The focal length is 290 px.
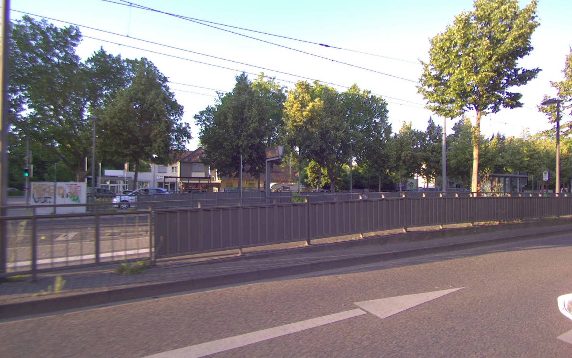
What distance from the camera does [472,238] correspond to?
742cm

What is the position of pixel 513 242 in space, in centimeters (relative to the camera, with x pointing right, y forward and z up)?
(585, 761, -154)

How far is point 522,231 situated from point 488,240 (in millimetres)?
1896

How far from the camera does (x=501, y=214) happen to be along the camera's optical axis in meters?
9.52

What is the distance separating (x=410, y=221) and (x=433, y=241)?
2.34ft

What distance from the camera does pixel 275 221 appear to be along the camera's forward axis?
5553 mm

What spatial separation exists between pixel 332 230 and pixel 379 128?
120ft

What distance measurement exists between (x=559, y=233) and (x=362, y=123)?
31.4m

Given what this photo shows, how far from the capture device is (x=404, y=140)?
2368cm

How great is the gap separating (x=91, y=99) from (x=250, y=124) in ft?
61.6

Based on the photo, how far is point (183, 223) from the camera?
4790 mm

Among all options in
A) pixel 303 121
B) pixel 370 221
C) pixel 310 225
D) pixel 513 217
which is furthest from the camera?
pixel 303 121

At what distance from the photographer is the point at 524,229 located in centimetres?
877

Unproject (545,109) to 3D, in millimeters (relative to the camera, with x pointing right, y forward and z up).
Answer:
(13754, 15679, 3702)

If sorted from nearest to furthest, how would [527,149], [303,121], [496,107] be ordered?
[496,107] < [303,121] < [527,149]

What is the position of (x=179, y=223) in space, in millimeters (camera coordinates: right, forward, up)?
(-1750, 4707, -657)

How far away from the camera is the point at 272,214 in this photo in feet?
18.2

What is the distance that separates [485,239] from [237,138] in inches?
934

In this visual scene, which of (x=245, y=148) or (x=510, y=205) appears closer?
(x=510, y=205)

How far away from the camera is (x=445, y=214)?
8.15 metres

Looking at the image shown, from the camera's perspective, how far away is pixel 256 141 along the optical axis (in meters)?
30.0

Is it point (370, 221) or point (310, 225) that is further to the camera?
point (370, 221)
